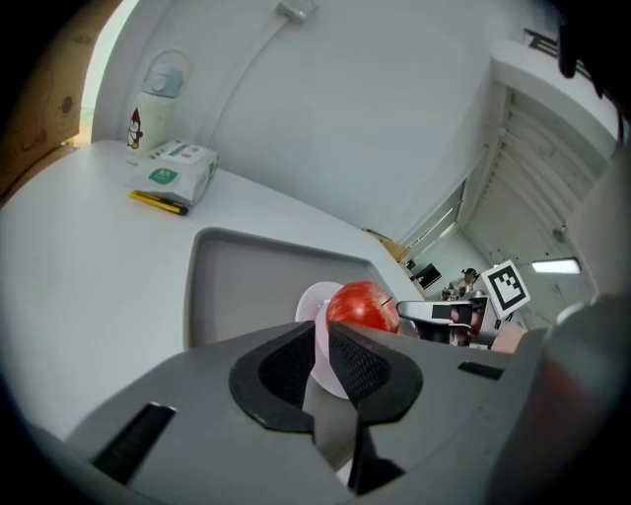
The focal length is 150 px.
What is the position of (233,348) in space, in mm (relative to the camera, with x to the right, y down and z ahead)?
(-41, 48, 59)

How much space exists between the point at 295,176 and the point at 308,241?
12.83 inches

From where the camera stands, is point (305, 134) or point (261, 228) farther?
point (305, 134)

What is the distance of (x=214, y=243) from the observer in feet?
0.50

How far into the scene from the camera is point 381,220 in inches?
42.17

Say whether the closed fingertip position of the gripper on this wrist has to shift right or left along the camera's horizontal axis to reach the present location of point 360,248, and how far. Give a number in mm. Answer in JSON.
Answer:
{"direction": "right", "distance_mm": 142}

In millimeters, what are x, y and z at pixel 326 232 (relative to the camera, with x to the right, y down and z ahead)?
(28, -53, 426)

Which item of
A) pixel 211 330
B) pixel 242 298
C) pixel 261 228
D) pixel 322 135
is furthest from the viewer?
pixel 322 135

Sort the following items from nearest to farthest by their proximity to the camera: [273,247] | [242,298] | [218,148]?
1. [242,298]
2. [273,247]
3. [218,148]

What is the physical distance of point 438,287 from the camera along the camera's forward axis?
3.77 meters

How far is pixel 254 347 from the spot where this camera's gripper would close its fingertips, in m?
0.06

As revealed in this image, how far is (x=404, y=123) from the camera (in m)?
0.49

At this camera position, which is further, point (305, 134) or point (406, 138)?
point (406, 138)

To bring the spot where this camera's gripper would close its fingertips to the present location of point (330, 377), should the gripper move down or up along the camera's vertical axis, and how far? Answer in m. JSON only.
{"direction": "down", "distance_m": 0.075}

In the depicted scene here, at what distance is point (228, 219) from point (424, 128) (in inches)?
37.75

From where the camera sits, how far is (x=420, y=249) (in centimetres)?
368.6

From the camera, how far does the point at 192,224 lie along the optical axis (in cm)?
16.7

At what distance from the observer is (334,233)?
1.498 ft

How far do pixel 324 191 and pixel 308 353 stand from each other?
2.092 feet

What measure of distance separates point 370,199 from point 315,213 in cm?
49.3

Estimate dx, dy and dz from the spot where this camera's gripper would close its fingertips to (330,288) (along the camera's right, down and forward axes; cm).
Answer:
(1.2, 0.2, 10.0)

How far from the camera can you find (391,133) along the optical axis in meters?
0.51

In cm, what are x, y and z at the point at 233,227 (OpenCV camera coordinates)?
(-13.1, -3.6, 21.3)

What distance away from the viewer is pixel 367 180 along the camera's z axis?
0.68 metres

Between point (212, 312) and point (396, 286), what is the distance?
519 mm

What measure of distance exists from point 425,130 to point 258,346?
1.02 metres

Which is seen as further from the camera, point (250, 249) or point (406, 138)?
point (406, 138)
